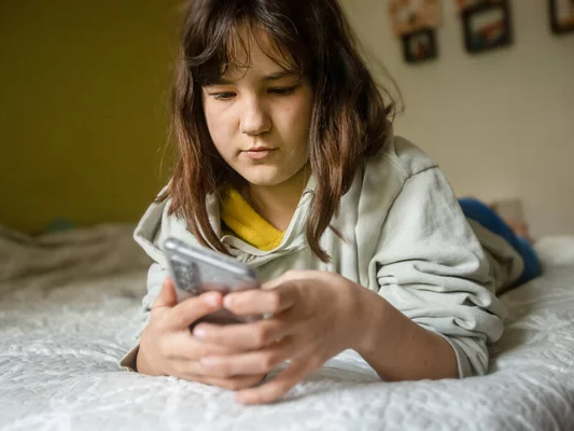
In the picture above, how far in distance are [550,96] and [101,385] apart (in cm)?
191

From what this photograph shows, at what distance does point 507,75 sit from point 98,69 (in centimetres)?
144

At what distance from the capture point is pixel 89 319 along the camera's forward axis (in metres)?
1.05

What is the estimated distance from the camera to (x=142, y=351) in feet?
2.10

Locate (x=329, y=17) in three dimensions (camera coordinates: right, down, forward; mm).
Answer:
(52, -246, 756)

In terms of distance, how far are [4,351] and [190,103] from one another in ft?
1.35

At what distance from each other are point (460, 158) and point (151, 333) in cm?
190

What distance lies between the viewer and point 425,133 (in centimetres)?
235

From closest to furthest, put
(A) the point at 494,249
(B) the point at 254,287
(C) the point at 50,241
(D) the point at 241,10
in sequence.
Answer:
(B) the point at 254,287, (D) the point at 241,10, (A) the point at 494,249, (C) the point at 50,241

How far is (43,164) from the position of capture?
6.55 ft

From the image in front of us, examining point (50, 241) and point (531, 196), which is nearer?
point (50, 241)

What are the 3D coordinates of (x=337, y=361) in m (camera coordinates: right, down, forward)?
(0.06, 0.16, 0.69)

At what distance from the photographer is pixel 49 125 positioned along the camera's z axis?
201cm

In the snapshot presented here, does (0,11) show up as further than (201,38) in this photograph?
Yes

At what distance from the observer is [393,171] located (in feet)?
2.54

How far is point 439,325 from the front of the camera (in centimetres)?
66

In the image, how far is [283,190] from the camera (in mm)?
839

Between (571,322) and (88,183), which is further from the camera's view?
(88,183)

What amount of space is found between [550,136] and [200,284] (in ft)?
6.18

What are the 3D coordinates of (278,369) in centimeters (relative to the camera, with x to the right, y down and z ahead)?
(-1, 15, 61)

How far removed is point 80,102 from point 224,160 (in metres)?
1.42

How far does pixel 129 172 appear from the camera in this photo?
2220 mm

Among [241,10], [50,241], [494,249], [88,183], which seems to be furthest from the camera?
[88,183]
